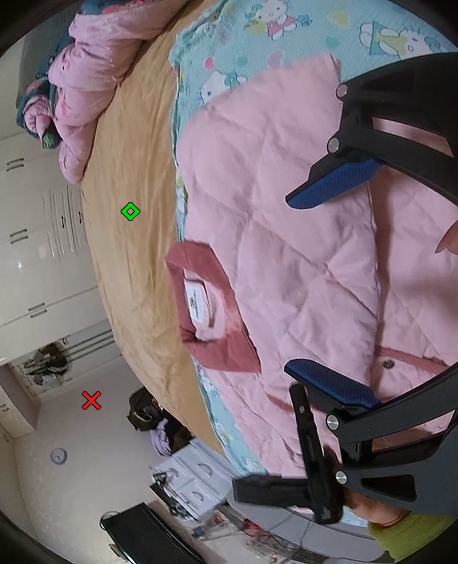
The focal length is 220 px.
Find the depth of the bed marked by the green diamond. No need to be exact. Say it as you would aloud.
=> five hundred fifty-nine millimetres
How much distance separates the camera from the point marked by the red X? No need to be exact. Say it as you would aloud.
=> two thousand one hundred ninety-six millimetres
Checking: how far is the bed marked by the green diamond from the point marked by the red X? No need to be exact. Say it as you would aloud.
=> two thousand nine hundred thirty-four millimetres
